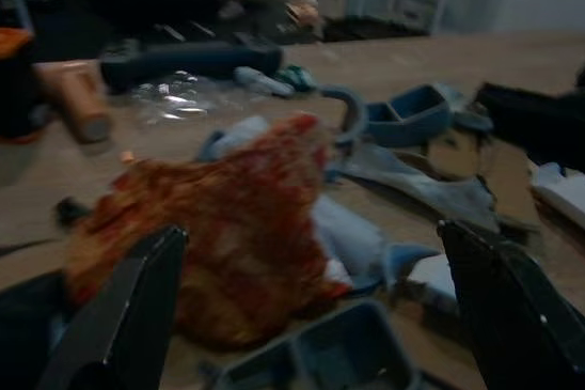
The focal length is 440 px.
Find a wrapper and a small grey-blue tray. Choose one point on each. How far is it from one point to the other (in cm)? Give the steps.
Wrapper: pixel (223, 222), depth ≈ 21.5 cm
Small grey-blue tray: pixel (320, 372), depth ≈ 19.8 cm
Offset in the image plane ≈ 8.0 cm
Depth offset = 21.5 - 19.8 = 1.7 cm
Straight-line distance = √(offset in the image plane² + depth offset²) = √(8.0² + 1.7²) = 8.2 cm
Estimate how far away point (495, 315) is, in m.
0.08
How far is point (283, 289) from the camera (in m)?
0.21
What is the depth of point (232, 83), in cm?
47.0
